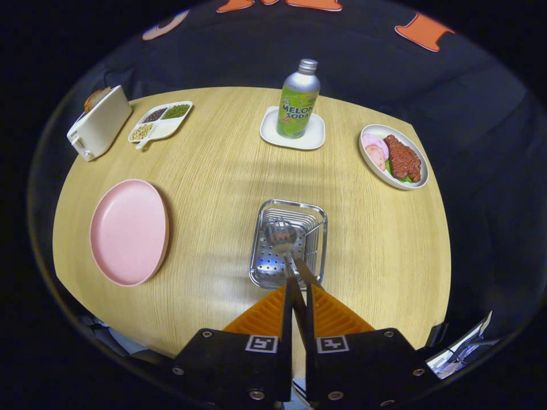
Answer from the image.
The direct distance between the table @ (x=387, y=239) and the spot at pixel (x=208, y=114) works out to 0.505 metres.
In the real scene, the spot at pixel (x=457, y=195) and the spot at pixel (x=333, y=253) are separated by 0.689 metres, point to point.
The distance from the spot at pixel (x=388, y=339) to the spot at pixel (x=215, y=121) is 0.487 metres.
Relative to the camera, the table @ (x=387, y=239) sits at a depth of 0.279 metres.
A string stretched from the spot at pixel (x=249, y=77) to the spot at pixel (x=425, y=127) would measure 0.675 metres.
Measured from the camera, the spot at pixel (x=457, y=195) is 0.474 metres away.
